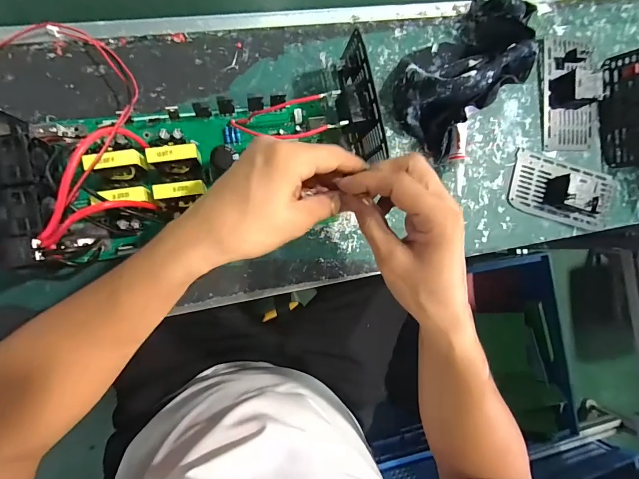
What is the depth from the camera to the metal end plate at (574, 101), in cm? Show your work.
Edges: (568, 39), (568, 151)
Actual span across the line of sight ≈ 13.1 cm
Apparent span = 151 - 39 = 112 px
Focal length ≈ 340 px
Depth = focal length × actual span / apparent span = 340 × 13.1 / 112 = 39.8 cm
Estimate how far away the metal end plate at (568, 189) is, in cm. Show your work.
Edges: (511, 176), (609, 205)
Actual span across the line of sight ≈ 11.9 cm
Apparent span = √((609 - 511)² + (205 - 176)²) = 102 px
Depth = focal length × actual span / apparent span = 340 × 11.9 / 102 = 39.7 cm
